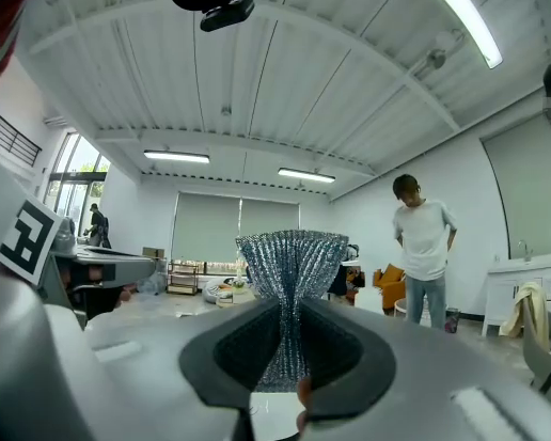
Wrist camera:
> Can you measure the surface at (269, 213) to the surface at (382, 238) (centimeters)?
296 centimetres or so.
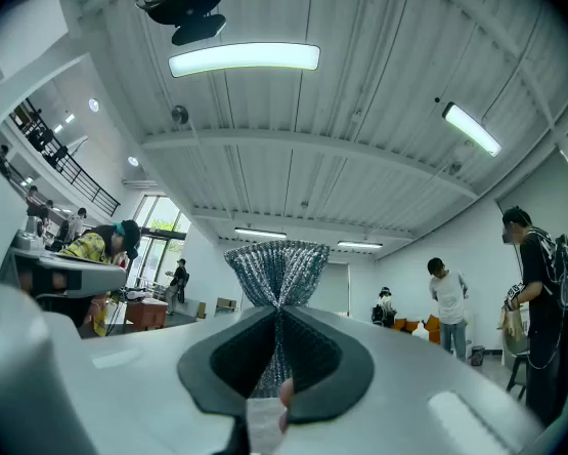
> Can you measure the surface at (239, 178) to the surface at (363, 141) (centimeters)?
184 centimetres or so.
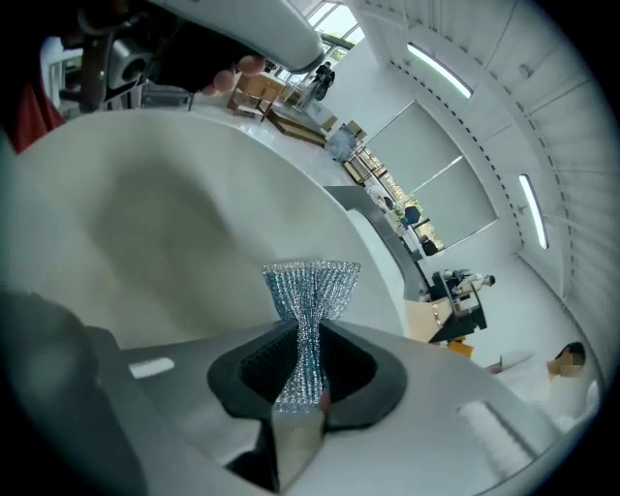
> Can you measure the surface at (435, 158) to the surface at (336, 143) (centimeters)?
240 centimetres or so.
